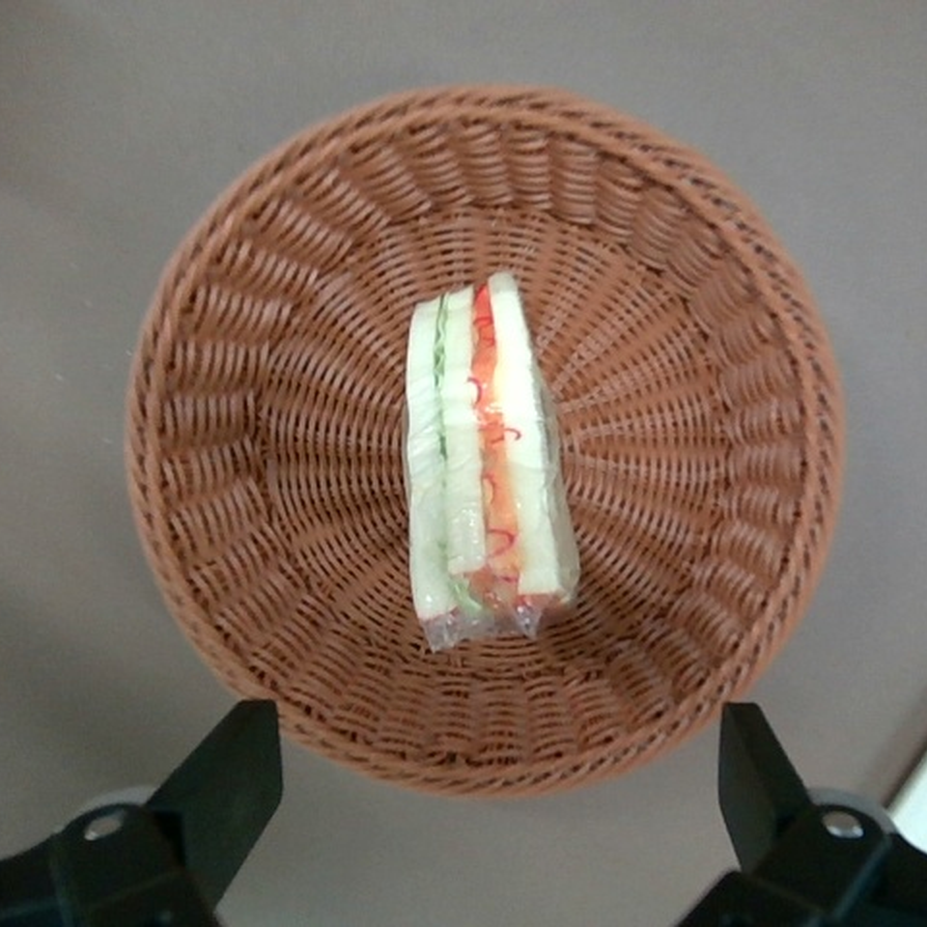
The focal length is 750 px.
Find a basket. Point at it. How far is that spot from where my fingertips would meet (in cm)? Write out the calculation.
Where the fingertips would meet: at (505, 713), depth ~ 16.3 cm
Basket: at (678, 333), depth ~ 33.7 cm
Ahead = object depth - fingertip depth = 33.7 - 16.3 = 17.4 cm
Right of the fingertips ~ 6.5 cm
Down from the fingertips ~ -11.6 cm
Distance = sqrt(ahead**2 + right**2 + down**2) = sqrt(17.4**2 + 6.5**2 + (-11.6)**2) = 21.9 cm
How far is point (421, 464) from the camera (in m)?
0.260
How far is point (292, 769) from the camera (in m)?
0.381
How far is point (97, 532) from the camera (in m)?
0.365
